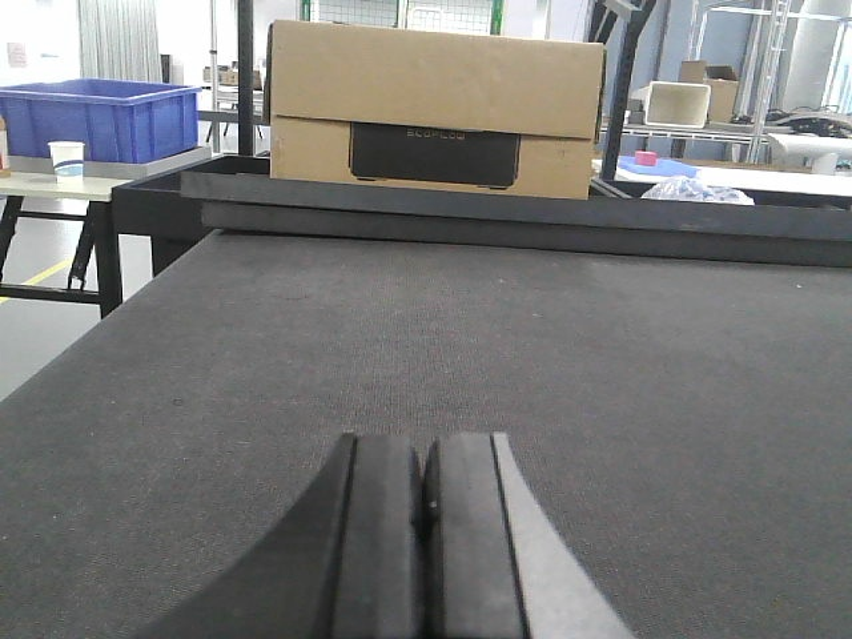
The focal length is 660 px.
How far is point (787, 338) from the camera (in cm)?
66.1
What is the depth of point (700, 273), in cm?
87.5
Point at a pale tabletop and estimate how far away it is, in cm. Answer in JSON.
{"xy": [92, 185], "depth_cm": 131.4}
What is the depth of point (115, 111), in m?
1.373
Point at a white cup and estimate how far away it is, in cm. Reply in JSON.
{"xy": [65, 157], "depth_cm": 132.8}
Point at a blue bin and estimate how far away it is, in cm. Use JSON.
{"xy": [101, 117], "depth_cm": 137.7}
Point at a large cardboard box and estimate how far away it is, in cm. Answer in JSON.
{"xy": [434, 101], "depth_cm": 89.6}
